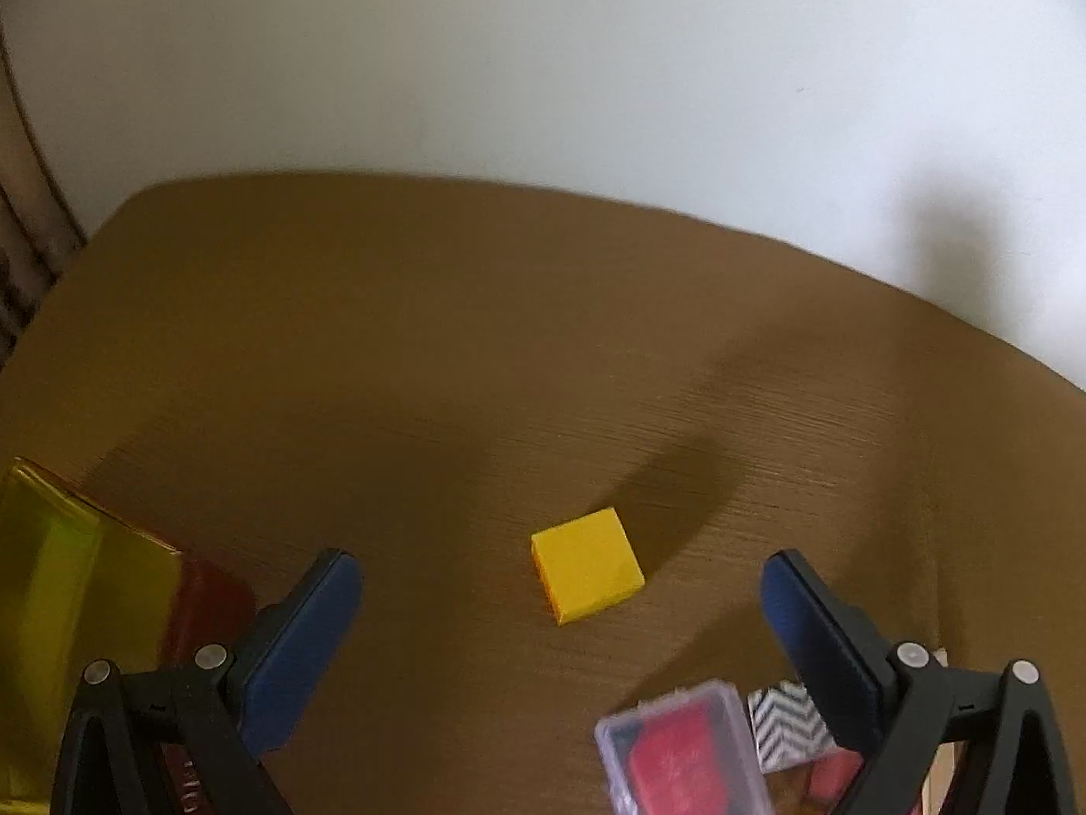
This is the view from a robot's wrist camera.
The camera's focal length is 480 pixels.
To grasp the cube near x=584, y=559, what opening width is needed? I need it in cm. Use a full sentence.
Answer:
A grasp on the cube near x=584, y=559 requires a jaw opening of about 3.4 cm.
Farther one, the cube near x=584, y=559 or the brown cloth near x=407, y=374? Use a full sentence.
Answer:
Seen from the camera, of the cube near x=584, y=559 and the brown cloth near x=407, y=374 the further one is the brown cloth.
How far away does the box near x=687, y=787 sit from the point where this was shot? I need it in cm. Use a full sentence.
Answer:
The box near x=687, y=787 lies at roughly 13.4 cm from the camera.
